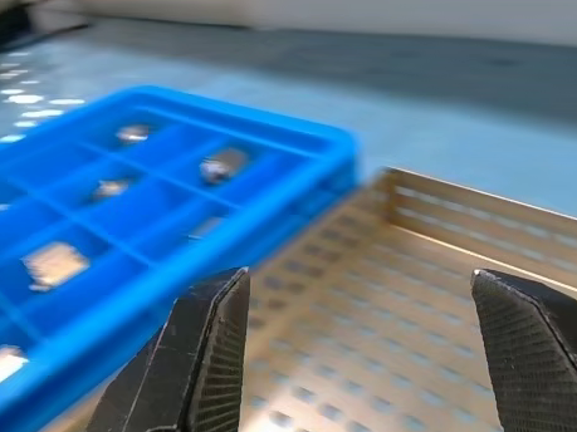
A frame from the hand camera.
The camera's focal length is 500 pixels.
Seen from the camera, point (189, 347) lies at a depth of 0.069 meters.
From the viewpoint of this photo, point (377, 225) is 0.288 meters away.
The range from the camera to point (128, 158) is 0.356 meters.
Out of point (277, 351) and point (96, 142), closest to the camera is point (277, 351).
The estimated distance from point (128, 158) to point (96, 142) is 0.048 meters.
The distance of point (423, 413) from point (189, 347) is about 0.154 meters.
